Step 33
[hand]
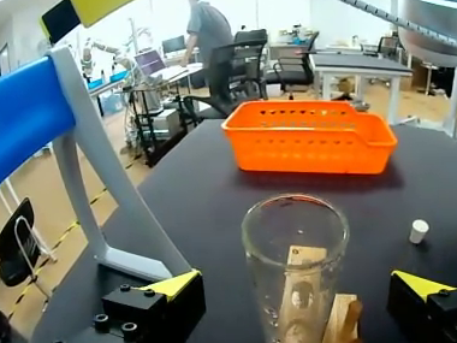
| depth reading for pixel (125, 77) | 8.9 feet |
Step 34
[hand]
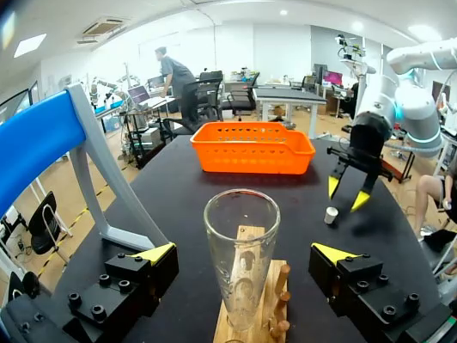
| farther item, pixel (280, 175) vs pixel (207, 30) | Pixel (207, 30) |
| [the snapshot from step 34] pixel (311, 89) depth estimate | 13.2 feet |
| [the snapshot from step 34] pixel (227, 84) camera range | 11.8 feet |
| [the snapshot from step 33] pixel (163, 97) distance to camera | 10.5 feet |
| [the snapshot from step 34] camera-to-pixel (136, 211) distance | 0.7 feet |
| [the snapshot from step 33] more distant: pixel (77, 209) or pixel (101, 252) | Pixel (101, 252) |
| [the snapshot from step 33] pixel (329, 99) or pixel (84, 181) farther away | Pixel (84, 181) |
